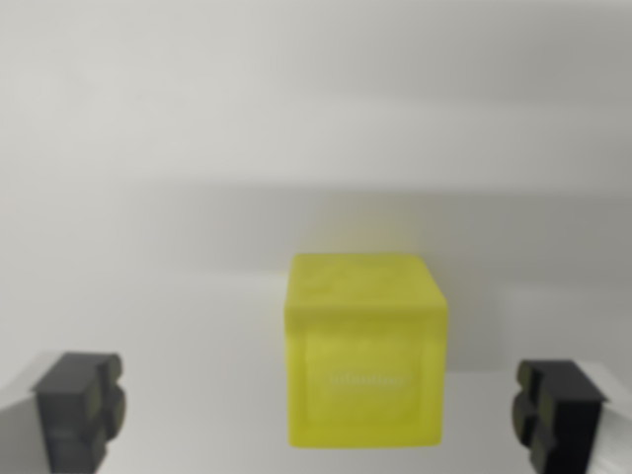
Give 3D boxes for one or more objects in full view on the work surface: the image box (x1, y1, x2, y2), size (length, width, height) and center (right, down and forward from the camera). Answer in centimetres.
- yellow cube: [285, 254, 447, 447], [5.5, 5.2, 5.4], [1.7, 3.9, 19.2] cm

